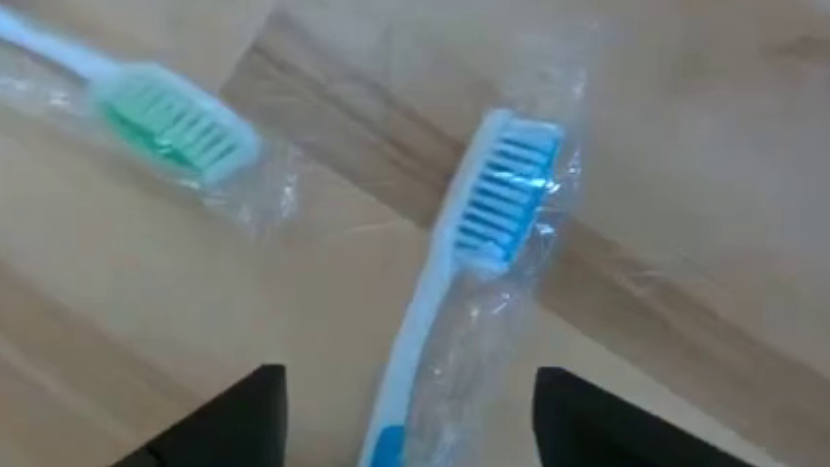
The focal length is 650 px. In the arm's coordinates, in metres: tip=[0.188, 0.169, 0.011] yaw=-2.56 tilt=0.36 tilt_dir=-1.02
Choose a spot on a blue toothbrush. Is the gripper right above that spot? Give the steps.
Blue toothbrush: pixel (480, 261)
Spot straight below the gripper: (399, 373)
Gap right in the image ≈ 0.015 m
Gap up in the image ≈ 0.023 m
Image right, in the arm's axes = (cos(yaw), sin(yaw)) = (cos(-2.56), sin(-2.56)) = (-0.836, -0.549)
Image up, in the arm's axes = (-sin(yaw), cos(yaw)) = (0.549, -0.836)
Move = gap right × image right + gap up × image up = 0.015 × (-0.836, -0.549) + 0.023 × (0.549, -0.836) = (0.000, -0.027) m
New position = tip + move = (0.188, 0.169) + (0.000, -0.027) = (0.188, 0.142) m
Distance to move = √(0.000² + (-0.027)²) = 0.027 m
Lined up (within 0.02 m)? 0.027 ≥ 0.02, so no
